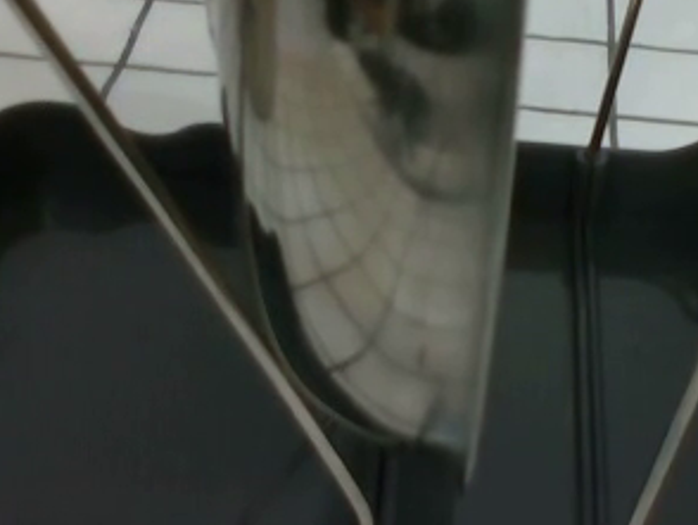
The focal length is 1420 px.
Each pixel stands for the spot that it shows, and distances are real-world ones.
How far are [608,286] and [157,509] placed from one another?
152 mm

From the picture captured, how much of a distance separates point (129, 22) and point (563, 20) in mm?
166

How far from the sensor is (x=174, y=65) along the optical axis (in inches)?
20.99

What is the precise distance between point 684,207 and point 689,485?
0.102 m

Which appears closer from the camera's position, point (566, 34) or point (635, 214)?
point (635, 214)

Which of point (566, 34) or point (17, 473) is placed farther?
point (566, 34)

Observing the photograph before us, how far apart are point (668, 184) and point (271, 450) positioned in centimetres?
14.9

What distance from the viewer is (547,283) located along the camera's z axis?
0.435 meters

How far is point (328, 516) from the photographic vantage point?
37.9cm

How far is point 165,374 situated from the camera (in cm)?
41.6

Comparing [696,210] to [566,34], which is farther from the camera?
[566,34]

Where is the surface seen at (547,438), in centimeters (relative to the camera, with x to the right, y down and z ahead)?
(5.5, 4.9, 39.1)

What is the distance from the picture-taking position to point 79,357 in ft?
1.374

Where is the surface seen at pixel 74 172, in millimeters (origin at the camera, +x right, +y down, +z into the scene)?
(-86, -28, 465)

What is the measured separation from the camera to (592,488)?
1.241 feet

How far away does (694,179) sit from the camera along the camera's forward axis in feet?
1.443

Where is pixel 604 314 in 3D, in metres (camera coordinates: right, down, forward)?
(0.077, 0.016, 0.427)

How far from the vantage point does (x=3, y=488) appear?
1.262ft

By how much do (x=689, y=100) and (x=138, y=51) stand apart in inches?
8.00

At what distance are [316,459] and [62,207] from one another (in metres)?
0.128

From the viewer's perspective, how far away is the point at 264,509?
382 mm
